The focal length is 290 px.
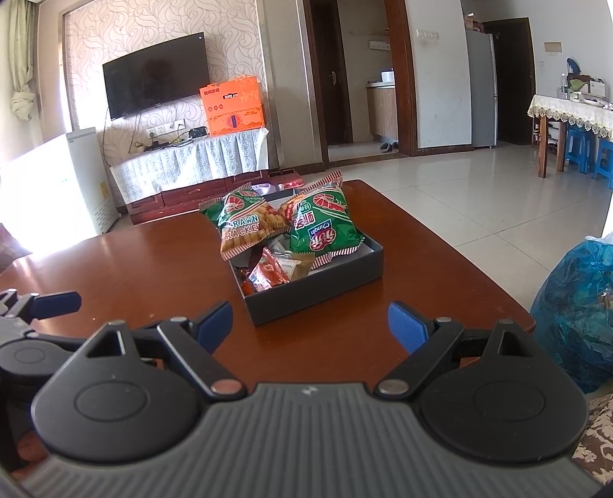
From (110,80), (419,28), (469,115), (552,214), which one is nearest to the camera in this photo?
(552,214)

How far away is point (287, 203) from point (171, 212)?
6.337 feet

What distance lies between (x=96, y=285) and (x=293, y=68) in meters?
2.295

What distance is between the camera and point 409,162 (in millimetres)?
2577

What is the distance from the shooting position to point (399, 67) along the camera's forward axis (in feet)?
7.990

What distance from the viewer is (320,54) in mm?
3234

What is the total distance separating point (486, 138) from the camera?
2919 mm

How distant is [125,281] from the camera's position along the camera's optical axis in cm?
40.9

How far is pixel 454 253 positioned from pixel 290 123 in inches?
87.37

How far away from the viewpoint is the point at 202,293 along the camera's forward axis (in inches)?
14.48

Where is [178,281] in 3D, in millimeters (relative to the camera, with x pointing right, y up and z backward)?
(-204, -68, -399)

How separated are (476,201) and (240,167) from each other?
1.650 m

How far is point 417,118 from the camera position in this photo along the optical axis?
2.595 m

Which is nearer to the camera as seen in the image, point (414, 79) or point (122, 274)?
point (122, 274)

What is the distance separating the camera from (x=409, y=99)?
2502 millimetres

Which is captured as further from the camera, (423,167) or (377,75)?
(377,75)

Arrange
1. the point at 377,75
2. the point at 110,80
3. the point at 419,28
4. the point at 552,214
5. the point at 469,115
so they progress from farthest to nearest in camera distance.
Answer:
the point at 377,75 → the point at 469,115 → the point at 419,28 → the point at 110,80 → the point at 552,214

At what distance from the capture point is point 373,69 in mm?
3405

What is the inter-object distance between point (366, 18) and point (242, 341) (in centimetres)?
424.6

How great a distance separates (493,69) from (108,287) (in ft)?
13.110

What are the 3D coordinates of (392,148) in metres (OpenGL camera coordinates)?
(0.937, 1.032, -3.110)

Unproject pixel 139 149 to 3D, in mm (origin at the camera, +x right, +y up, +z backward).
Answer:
(-1519, 772, -2091)

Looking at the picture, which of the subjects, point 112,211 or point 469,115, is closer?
point 112,211
